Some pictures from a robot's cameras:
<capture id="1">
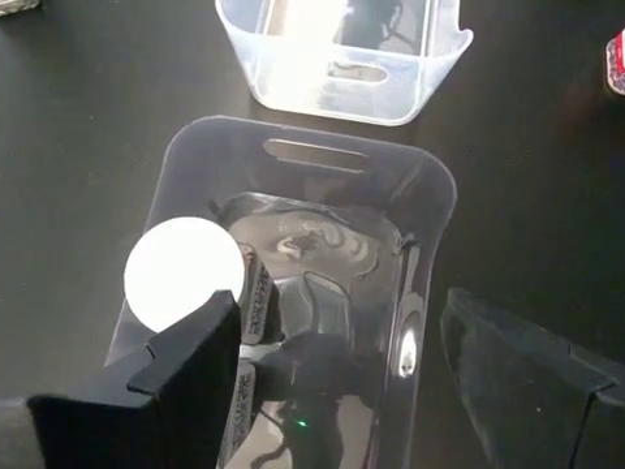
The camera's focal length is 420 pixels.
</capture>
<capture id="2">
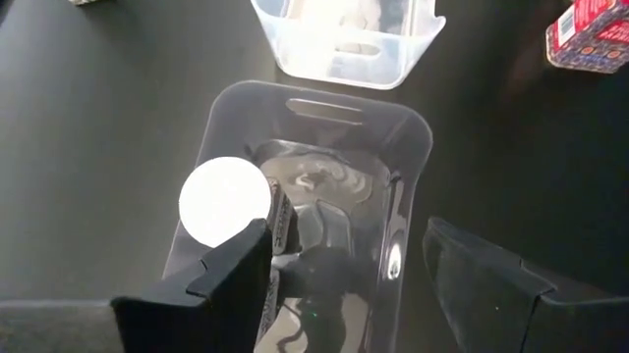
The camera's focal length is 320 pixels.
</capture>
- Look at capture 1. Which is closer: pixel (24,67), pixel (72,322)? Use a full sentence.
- Between pixel (24,67) and pixel (72,322), the one closer to the camera is pixel (72,322).
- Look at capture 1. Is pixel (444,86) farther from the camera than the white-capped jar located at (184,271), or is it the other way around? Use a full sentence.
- Comparing pixel (444,86) with the white-capped jar located at (184,271), the object at greater depth is pixel (444,86).
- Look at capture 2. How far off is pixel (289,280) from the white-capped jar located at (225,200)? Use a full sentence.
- The segment joining the white-capped jar located at (225,200) and pixel (289,280) has a length of 125 millimetres.
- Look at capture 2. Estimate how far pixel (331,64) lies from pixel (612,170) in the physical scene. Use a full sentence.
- Measured in 3D, the distance from pixel (612,170) to pixel (331,64) is 276 millimetres.
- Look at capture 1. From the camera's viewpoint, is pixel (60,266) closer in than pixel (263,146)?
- No
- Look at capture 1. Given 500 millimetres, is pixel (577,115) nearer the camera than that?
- Yes
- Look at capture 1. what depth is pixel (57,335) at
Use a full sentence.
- The distance from the camera to pixel (57,335) comes out to 264 millimetres.
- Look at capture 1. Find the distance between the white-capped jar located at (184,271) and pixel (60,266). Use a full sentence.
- As the crow flies, the white-capped jar located at (184,271) to pixel (60,266) is 168 millimetres.
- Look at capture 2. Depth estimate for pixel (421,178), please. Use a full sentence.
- Pixel (421,178) lies at roughly 286 millimetres from the camera.
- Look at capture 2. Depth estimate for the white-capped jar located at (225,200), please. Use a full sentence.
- The depth of the white-capped jar located at (225,200) is 159 millimetres.
